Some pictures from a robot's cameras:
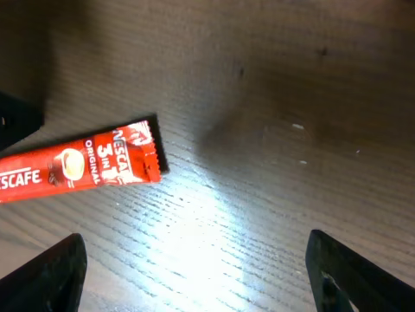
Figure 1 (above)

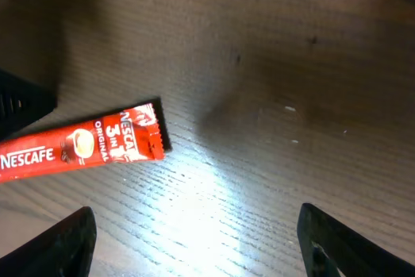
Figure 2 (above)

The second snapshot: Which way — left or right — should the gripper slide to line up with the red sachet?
left
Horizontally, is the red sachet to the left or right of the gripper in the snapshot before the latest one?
left
